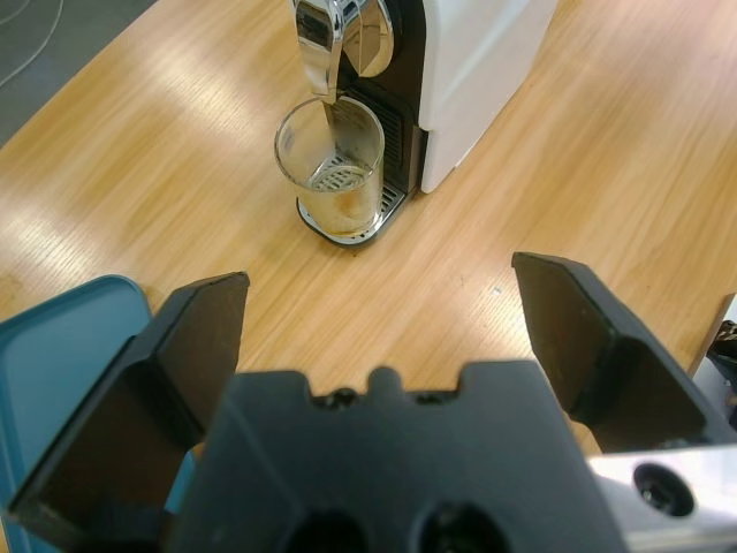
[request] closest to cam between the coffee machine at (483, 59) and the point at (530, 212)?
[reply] The coffee machine at (483, 59), it seems.
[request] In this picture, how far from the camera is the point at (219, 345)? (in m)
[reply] Its depth is about 0.101 meters.
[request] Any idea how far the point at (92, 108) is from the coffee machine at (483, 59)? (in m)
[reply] Straight line: 0.412 meters.
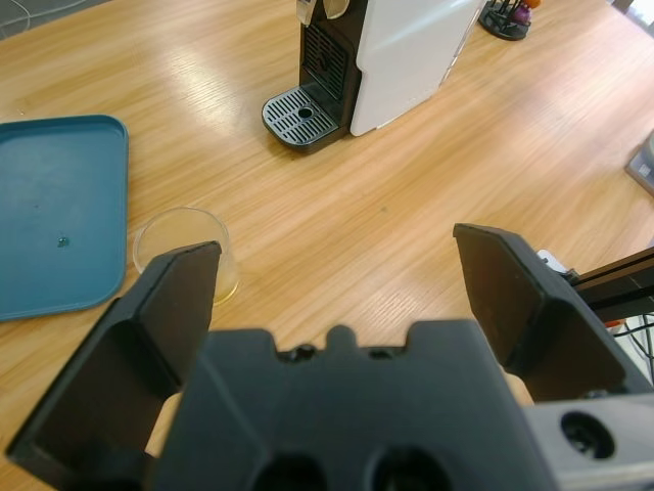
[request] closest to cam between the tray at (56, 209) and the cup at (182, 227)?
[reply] The cup, it seems.
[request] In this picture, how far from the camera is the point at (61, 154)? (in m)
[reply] Its depth is about 0.345 meters.
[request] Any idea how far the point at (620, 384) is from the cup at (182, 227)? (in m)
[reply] Straight line: 0.297 meters.
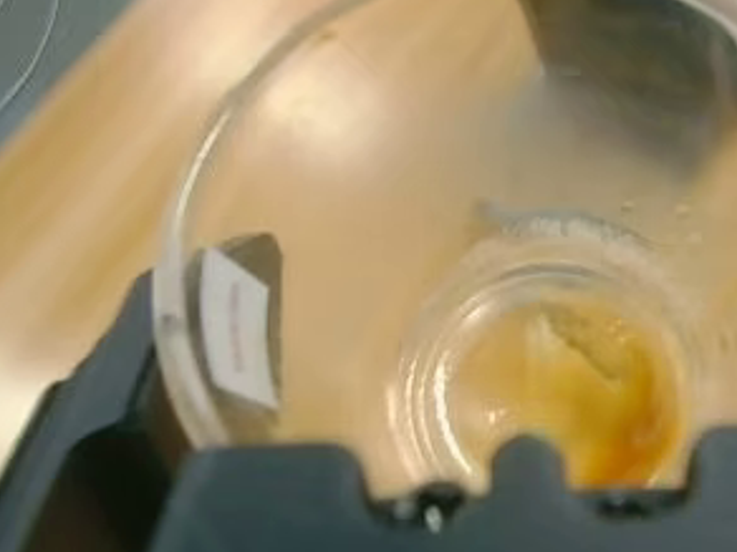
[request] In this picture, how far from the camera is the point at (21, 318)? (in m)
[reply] Its depth is about 0.444 meters.
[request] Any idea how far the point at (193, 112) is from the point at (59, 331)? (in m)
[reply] Straight line: 0.142 meters.
